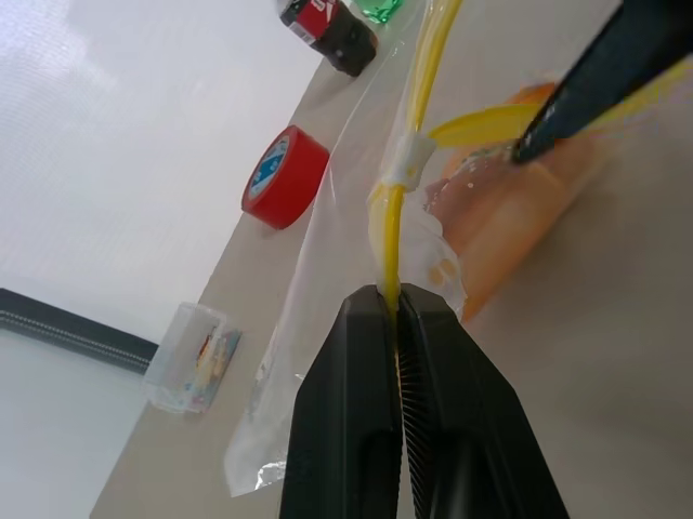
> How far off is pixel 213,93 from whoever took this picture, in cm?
74.7 cm
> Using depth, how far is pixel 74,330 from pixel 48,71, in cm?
41.3 cm
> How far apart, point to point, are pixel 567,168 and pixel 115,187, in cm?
71.8 cm
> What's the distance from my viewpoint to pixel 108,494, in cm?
54.5 cm
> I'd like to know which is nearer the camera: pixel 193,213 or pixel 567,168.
pixel 567,168
